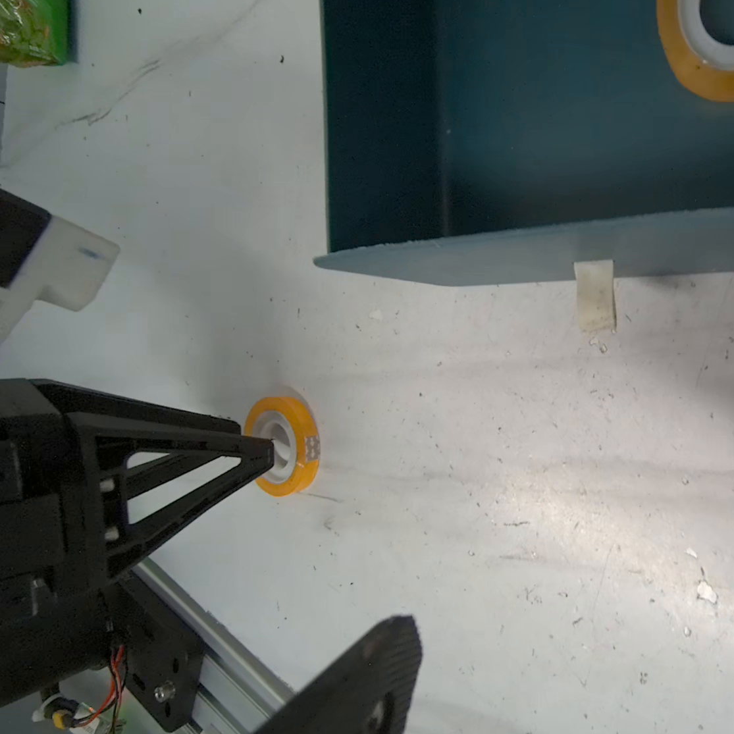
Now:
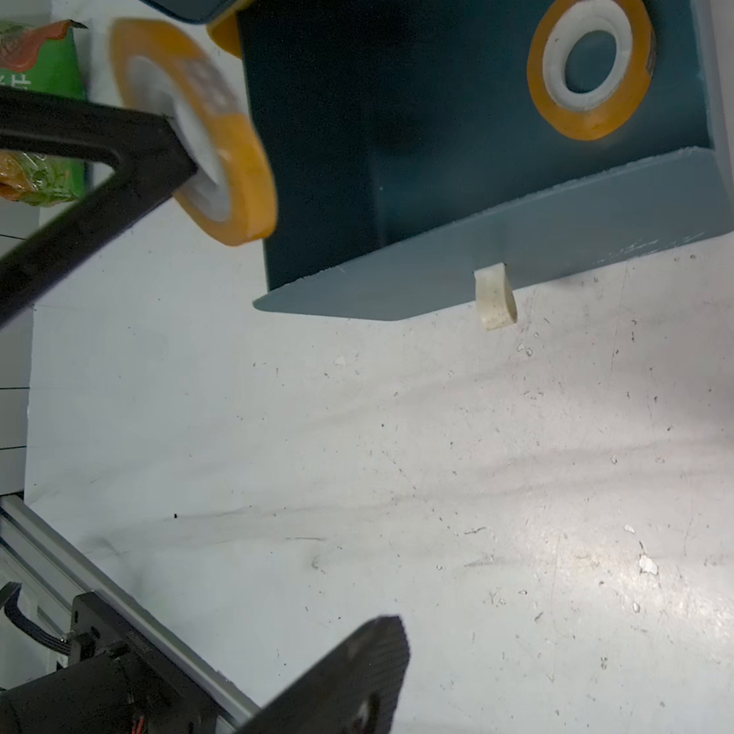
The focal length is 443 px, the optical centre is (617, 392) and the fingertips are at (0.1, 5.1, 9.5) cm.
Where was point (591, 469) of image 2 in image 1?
[658, 484]
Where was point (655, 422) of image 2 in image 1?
out of view
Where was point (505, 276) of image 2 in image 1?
[612, 274]
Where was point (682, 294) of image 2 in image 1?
out of view
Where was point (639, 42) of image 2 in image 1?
out of view
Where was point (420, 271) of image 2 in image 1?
[508, 255]
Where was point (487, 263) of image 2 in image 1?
[592, 258]
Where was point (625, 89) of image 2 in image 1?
out of view
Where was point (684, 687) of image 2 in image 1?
[727, 716]
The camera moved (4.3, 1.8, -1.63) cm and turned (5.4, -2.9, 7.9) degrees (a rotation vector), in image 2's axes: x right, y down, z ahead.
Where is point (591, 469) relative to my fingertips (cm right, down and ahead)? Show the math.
In image 1: (658, 484)
Lens distortion: small
With the camera's turn undone = (658, 484) rotated by (-5.4, 2.9, -7.9) degrees = (698, 521)
Shift in x = 698 - 591 = 107 px
Pixels from centre = 698 - 617 = 81 px
Depth = (focal length * move right - pixels from centre * move ahead) / shift = (443 * 4.3 - 81 * (-1.63)) / 107 = (1904.9 - (-132.03)) / 107 = 2036.93 / 107 = 19.0 cm
Right of the camera ≈ -1.1 cm
Down from the camera ≈ 3.1 cm
Offset = (right, down, depth) - fingertips = (-1.1, 3.1, 19.0) - (0.1, 5.1, 9.5) = (-1.2, -2.0, 9.5) cm
Would the fingertips close on that exact spot? no
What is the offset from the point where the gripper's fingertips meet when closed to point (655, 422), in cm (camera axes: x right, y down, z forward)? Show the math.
In image 1: out of view, so can't triangulate
Estimated depth ≈ 18.2 cm
Right of the camera = (x - centre x) * depth / focal length = (655 - 617) * 18.2 / 443 = 1.6 cm
Down from the camera = (y - centre y) * depth / focal length = (422 - 392) * 18.2 / 443 = 1.2 cm
Offset = (right, down, depth) - fingertips = (1.6, 1.2, 18.2) - (0.1, 5.1, 9.5) = (1.5, -3.9, 8.7) cm
Would the fingertips close on that exact spot? no
